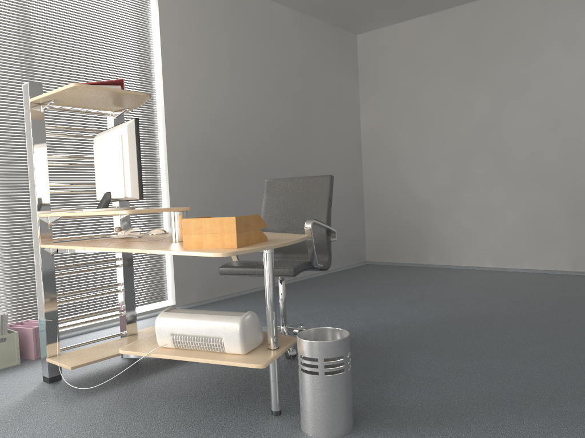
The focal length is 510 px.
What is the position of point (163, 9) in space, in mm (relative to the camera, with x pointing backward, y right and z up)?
(-4254, -1087, 1758)

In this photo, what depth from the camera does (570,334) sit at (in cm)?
307

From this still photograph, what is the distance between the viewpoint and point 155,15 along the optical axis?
4.25 meters

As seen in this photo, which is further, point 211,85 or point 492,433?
point 211,85

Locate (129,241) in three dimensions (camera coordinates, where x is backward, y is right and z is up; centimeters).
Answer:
(-250, -80, -11)

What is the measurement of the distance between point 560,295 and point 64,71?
4.24 meters

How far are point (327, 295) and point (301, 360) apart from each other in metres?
2.73

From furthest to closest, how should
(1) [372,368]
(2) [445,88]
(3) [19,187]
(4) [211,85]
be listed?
(2) [445,88] → (4) [211,85] → (3) [19,187] → (1) [372,368]

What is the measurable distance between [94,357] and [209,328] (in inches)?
35.6

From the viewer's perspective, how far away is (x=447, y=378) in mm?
2448

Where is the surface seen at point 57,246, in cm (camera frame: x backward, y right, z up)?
(-247, -114, -13)

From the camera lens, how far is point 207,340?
2.10 meters

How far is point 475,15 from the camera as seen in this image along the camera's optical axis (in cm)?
561

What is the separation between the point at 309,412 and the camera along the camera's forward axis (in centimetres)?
192

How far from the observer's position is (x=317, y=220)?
2.90m

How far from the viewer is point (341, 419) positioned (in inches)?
75.2

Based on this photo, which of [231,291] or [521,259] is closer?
[231,291]

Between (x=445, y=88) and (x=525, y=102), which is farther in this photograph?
(x=445, y=88)

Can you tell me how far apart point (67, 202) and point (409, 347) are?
2.57 meters

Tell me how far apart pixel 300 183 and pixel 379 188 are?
338cm

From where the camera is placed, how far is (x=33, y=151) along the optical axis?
2599 millimetres

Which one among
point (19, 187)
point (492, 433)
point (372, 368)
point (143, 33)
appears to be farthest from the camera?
point (143, 33)

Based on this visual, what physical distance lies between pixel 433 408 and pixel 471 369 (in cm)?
54
